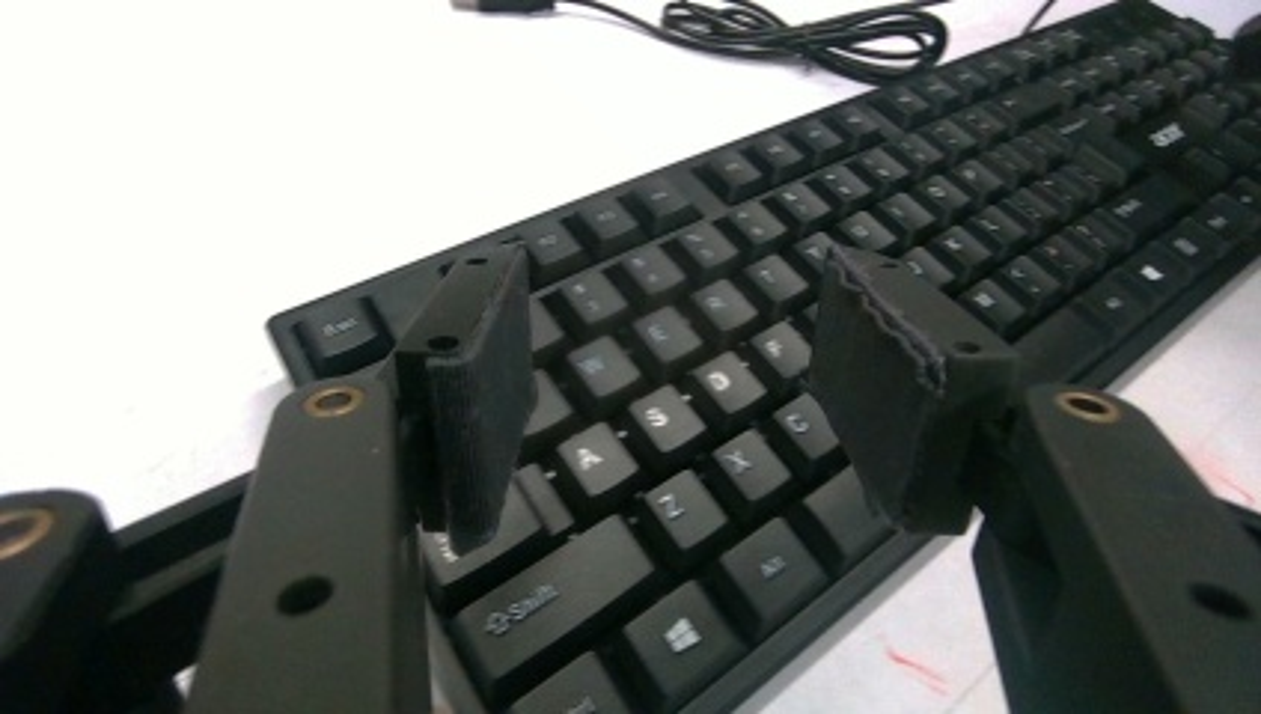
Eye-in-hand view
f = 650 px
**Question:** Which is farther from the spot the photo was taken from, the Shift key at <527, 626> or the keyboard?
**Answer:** keyboard

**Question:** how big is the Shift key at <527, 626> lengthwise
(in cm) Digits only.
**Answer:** 4

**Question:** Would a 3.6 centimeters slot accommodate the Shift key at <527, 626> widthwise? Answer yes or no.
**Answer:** yes

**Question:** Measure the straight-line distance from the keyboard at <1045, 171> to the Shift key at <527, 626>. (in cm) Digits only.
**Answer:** 23

